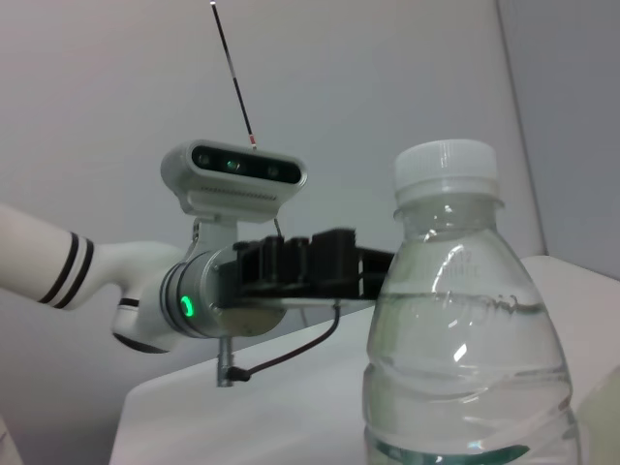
The estimated depth of the point at (257, 353) from the camera is 30 inches.
The distance between the lens and the point at (585, 134) is 26 inches.
The distance from the camera to the point at (118, 65) is 28 inches.
As far as I can tell, the point at (324, 323) is 32 inches from the camera.
Along the camera's viewing axis, the point at (332, 64) is 30 inches out.
In camera coordinates, the point at (107, 175) has a depth of 29 inches.
